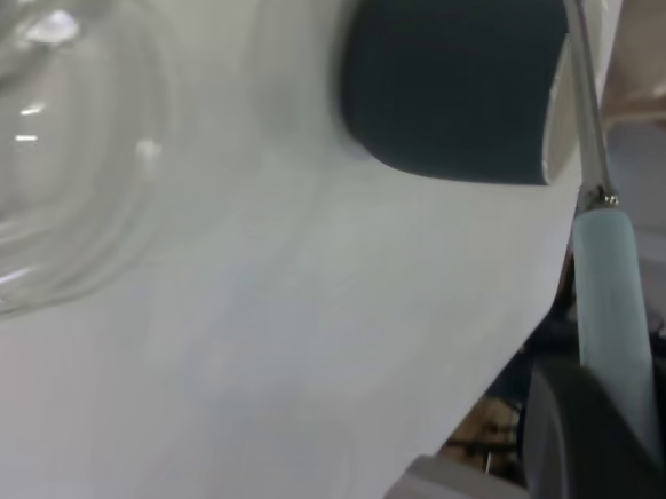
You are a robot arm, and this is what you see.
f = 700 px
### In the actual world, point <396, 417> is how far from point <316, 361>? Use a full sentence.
Point <396, 417> and point <316, 361> are 14.7 centimeters apart.

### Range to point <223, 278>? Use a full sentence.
The distance between the camera and point <223, 278> comes out to 26.5 centimeters.

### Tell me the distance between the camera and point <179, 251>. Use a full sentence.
Point <179, 251> has a depth from the camera of 24.0 centimeters.

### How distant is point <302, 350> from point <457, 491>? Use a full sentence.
Between point <457, 491> and point <302, 350>, the distance is 203.6 centimeters.

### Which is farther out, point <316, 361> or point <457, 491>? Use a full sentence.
Ranking point <316, 361> and point <457, 491> by depth, the farther comes out as point <457, 491>.

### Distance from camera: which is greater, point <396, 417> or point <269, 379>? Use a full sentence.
For point <396, 417> versus point <269, 379>, the deeper object is point <396, 417>.

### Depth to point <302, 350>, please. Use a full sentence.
The estimated depth of point <302, 350> from the camera is 33.3 centimeters.

